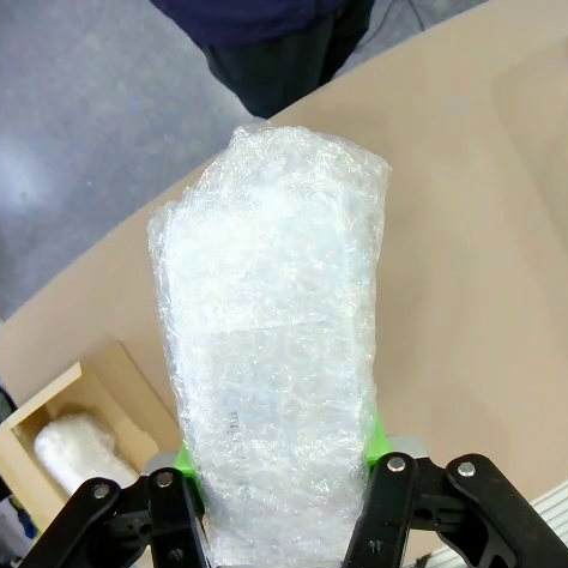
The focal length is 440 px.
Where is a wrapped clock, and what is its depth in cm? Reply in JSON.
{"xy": [273, 358], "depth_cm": 10.7}
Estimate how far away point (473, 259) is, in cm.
44.9
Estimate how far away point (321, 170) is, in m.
0.103
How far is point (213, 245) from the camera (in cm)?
10.5
